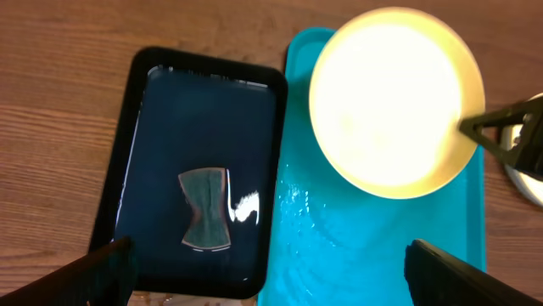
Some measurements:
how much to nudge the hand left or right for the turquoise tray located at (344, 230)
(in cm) 9.3 cm to the right.
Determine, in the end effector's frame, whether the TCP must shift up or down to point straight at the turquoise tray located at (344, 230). Down.
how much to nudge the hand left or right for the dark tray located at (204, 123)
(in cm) 8.7 cm to the left.
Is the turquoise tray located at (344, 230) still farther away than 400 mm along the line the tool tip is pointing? No.
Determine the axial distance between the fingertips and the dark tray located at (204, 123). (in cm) 26.2 cm.
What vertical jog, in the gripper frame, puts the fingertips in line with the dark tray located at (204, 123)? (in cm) 4.8 cm down.
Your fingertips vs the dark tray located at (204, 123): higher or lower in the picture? Lower.
